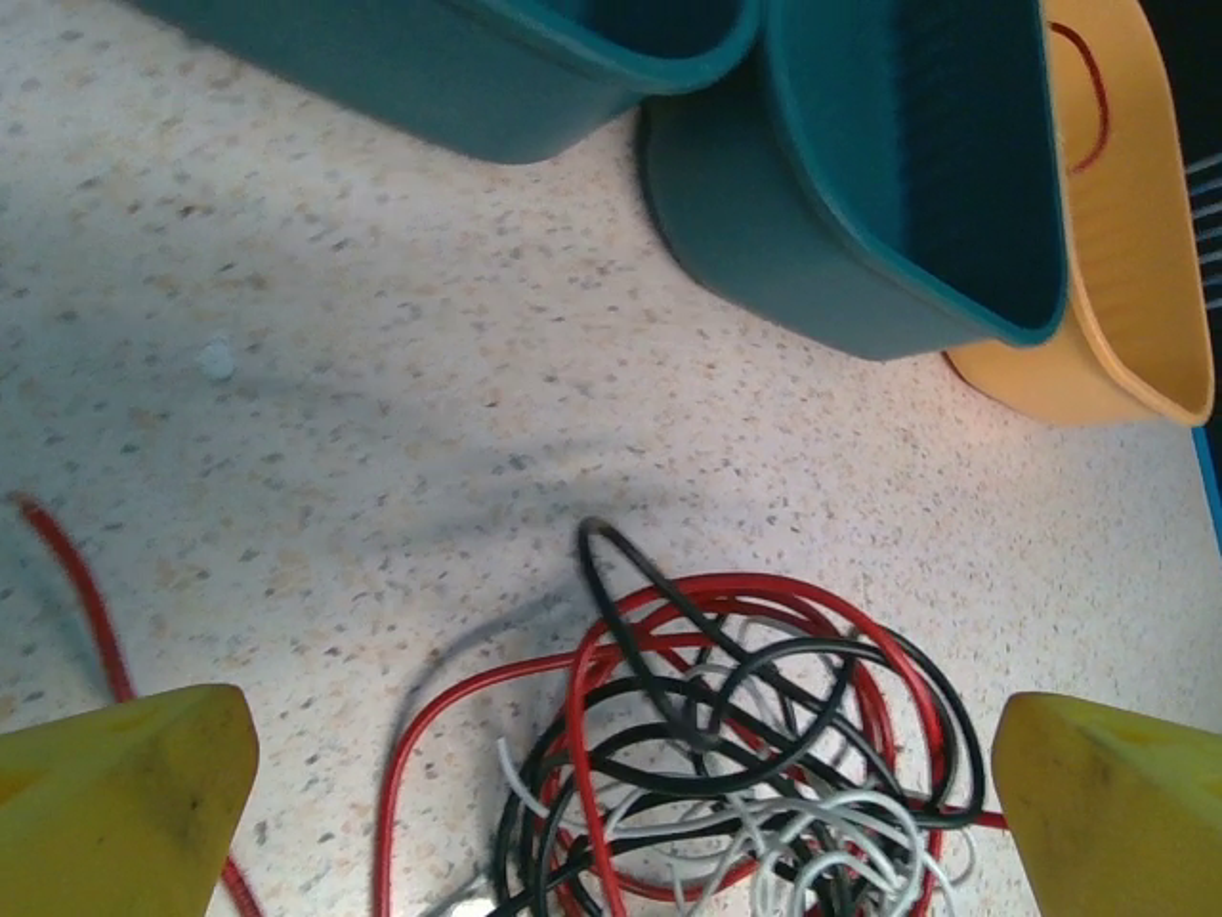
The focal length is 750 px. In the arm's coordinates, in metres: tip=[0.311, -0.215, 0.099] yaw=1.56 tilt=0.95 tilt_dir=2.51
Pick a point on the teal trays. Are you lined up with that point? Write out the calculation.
Teal trays: at (478, 86)
Spot straight below the gripper: (369, 695)
Gap right in the picture ≈ -0.003 m
Gap up in the picture ≈ 0.124 m
Picture right, in the arm's axes = (cos(yaw), sin(yaw)) = (cos(1.56), sin(1.56)) = (0.011, 1.000)
Picture up, in the arm's axes = (-sin(yaw), cos(yaw)) = (-1.000, 0.011)
Move = gap right × picture right + gap up × picture up = -0.003 × (0.011, 1.000) + 0.124 × (-1.000, 0.011) = (-0.124, -0.002) m
Goal = tip + move = (0.311, -0.215) + (-0.124, -0.002) = (0.187, -0.217) m
Distance to move = √((-0.124)² + (-0.002)²) = 0.124 m
Lined up (within 0.02 m)? 0.124 ≥ 0.02, so no
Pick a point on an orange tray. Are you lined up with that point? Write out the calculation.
Orange tray: at (1127, 287)
Spot straight below the gripper: (369, 695)
Gap right in the picture ≈ 0.380 m
Gap up in the picture ≈ 0.199 m
Picture right, in the arm's axes = (cos(yaw), sin(yaw)) = (cos(1.56), sin(1.56)) = (0.011, 1.000)
Picture up, in the arm's axes = (-sin(yaw), cos(yaw)) = (-1.000, 0.011)
Move = gap right × picture right + gap up × picture up = 0.380 × (0.011, 1.000) + 0.199 × (-1.000, 0.011) = (-0.195, 0.382) m
Goal = tip + move = (0.311, -0.215) + (-0.195, 0.382) = (0.116, 0.167) m
Distance to move = √((-0.195)² + 0.382²) = 0.429 m
Lined up (within 0.02 m)? 0.429 ≥ 0.02, so no
